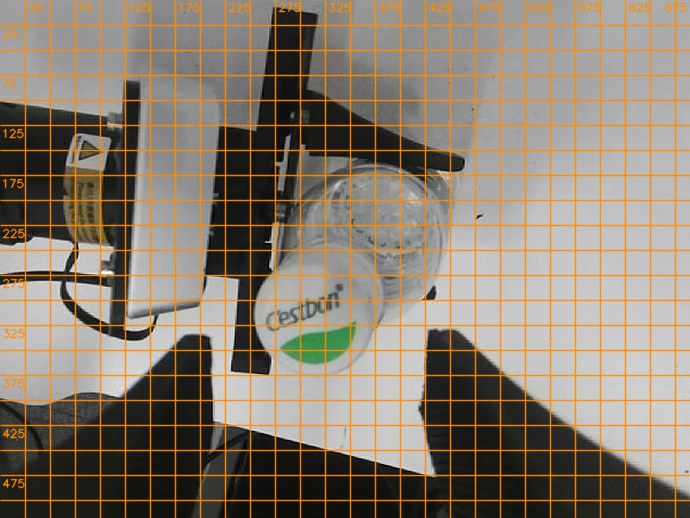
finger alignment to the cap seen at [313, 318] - 0.001 metres to the left and 0.000 metres up
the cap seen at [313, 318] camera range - 0.142 metres
